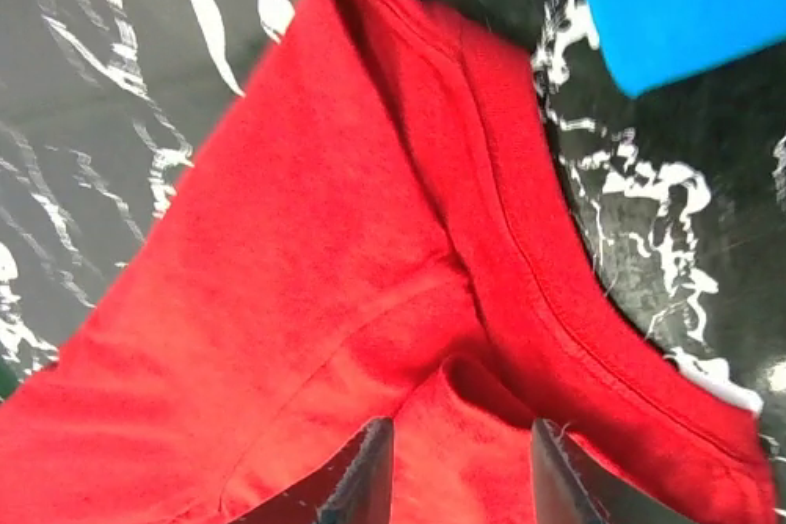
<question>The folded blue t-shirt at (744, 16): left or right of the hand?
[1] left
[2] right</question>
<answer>2</answer>
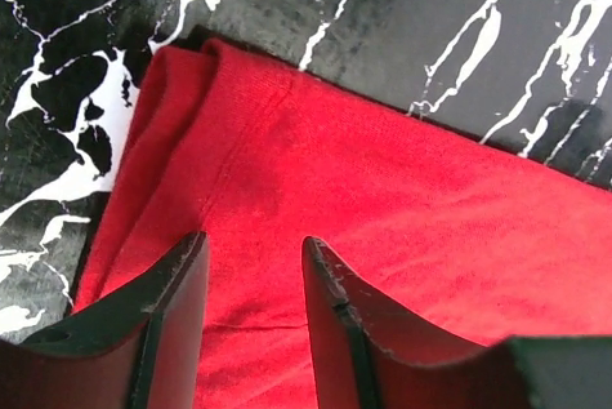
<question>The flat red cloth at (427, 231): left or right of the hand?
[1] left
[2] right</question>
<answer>2</answer>
